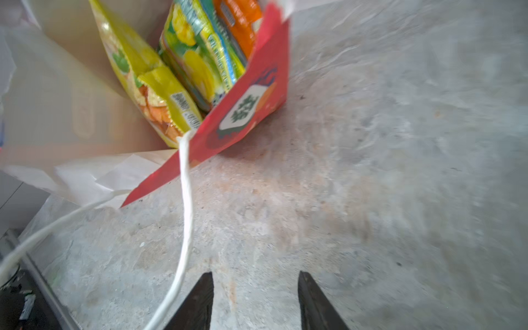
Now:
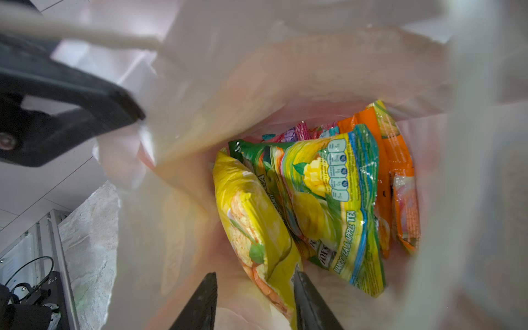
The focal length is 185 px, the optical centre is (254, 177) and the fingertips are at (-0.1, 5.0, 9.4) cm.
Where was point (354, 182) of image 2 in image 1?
[198, 7]
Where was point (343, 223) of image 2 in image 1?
[213, 55]
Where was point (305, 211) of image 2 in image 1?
[197, 75]
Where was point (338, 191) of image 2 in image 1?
[194, 23]
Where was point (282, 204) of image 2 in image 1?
[184, 83]
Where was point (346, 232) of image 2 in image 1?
[219, 63]
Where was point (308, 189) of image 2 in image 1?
[185, 45]
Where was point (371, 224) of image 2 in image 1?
[225, 40]
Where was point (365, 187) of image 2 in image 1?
[205, 6]
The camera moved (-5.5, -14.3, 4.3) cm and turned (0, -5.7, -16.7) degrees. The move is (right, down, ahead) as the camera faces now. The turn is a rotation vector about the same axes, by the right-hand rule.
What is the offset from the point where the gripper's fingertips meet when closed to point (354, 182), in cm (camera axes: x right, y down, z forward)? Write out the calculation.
Same point in image 1: (198, 7)
Lens distortion: small, but non-square pixels can throw off triangulation
Estimated depth ≈ 12.1 cm
Right of the camera = (x - centre x) · depth / focal length = (354 - 254) · 12.1 / 185 = 6.5 cm
Down from the camera = (y - centre y) · depth / focal length = (182 - 177) · 12.1 / 185 = 0.3 cm
From the fingertips = (right, down, depth) - fingertips = (6.5, 0.3, 12.1) - (-0.1, 5.0, 9.4) = (6.6, -4.7, 2.7) cm
Between the fingers? no
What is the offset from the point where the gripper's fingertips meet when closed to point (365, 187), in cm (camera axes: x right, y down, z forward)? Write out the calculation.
Same point in image 1: (205, 6)
Lens distortion: small, but non-square pixels can throw off triangulation
Estimated depth ≈ 12.1 cm
Right of the camera = (x - centre x) · depth / focal length = (365 - 254) · 12.1 / 185 = 7.3 cm
Down from the camera = (y - centre y) · depth / focal length = (187 - 177) · 12.1 / 185 = 0.7 cm
From the fingertips = (right, down, depth) - fingertips = (7.3, 0.7, 12.1) - (-0.1, 5.0, 9.4) = (7.4, -4.3, 2.7) cm
Between the fingers? no
